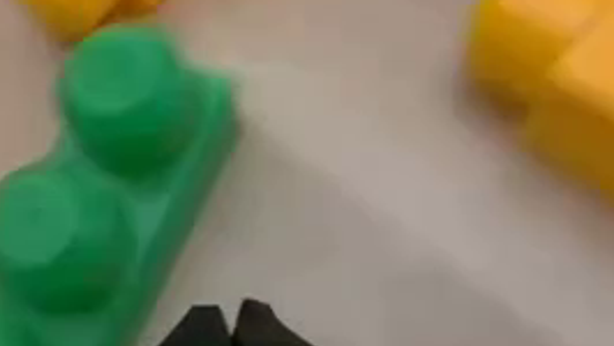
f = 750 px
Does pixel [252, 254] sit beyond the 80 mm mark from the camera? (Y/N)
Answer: Y
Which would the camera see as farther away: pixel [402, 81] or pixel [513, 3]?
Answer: pixel [402, 81]
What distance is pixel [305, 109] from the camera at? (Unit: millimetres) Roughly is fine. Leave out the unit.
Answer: 179
